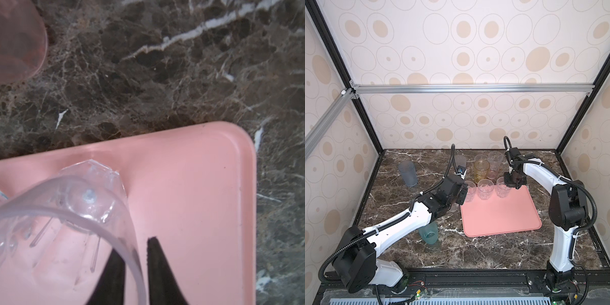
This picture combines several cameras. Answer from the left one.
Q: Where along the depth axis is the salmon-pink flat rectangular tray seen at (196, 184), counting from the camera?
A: 15.7 cm.
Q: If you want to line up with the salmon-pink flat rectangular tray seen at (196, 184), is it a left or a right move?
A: Right.
